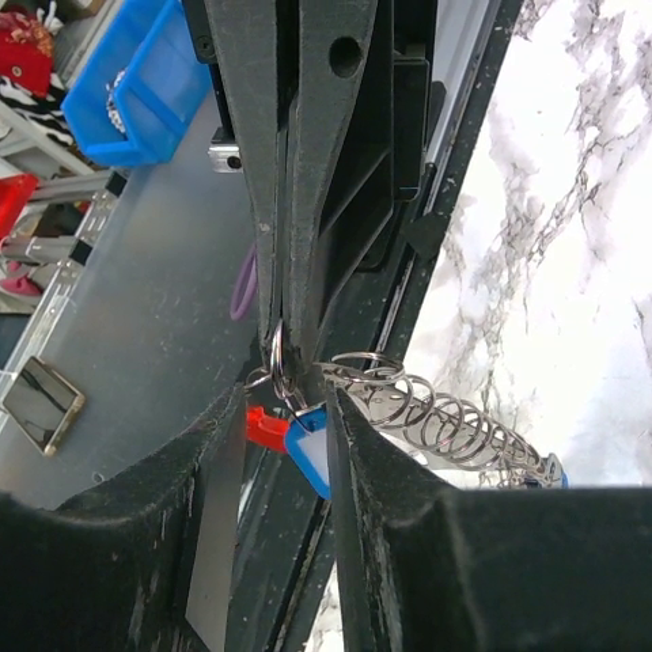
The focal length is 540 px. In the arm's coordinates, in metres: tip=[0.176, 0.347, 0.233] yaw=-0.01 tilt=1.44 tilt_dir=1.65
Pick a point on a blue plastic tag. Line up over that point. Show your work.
Blue plastic tag: pixel (306, 440)
Where the gripper would land: (290, 401)
Error right in the picture ≈ -0.002 m
Error up in the picture ≈ -0.008 m
Picture right, in the arm's axes = (cos(yaw), sin(yaw)) = (cos(-0.01), sin(-0.01)) = (1.000, -0.010)
Picture up, in the arm's axes = (-sin(yaw), cos(yaw)) = (0.010, 1.000)
Move = error right * picture right + error up * picture up = -0.002 * (1.000, -0.010) + (-0.008) * (0.010, 1.000) = (-0.002, -0.008) m
New position = tip + move = (0.176, 0.347) + (-0.002, -0.008) = (0.174, 0.339) m
Distance to move = sqrt((-0.002)^2 + (-0.008)^2) = 0.008 m
Already lined up (within 0.02 m)? 0.008 < 0.02, so yes
